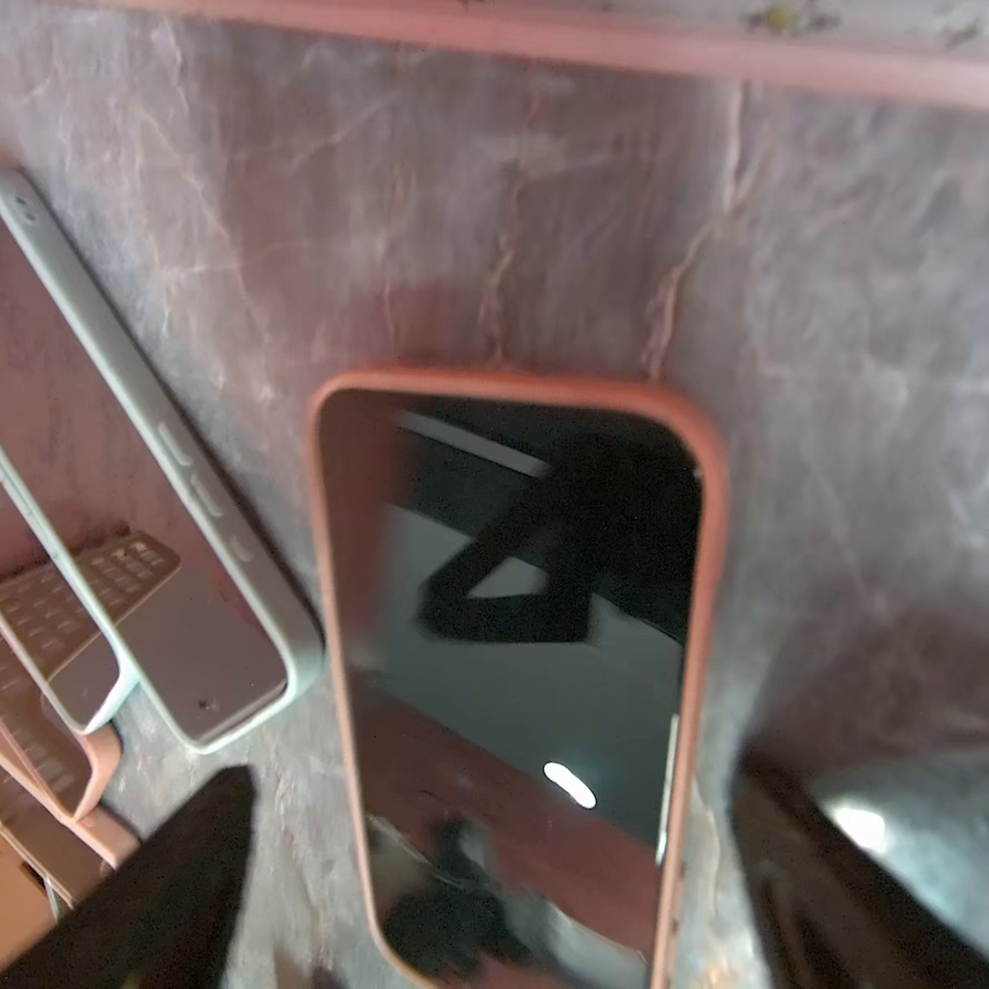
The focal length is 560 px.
Query: Vertical offset of the pink-cased phone at (518, 643) w.r.t. gripper axis, end-effector frame. Answer in cm.
Result: 2 up
Query: What's the depth to the pink-cased phone at (518, 643) in cm? Just the number.
Result: 10
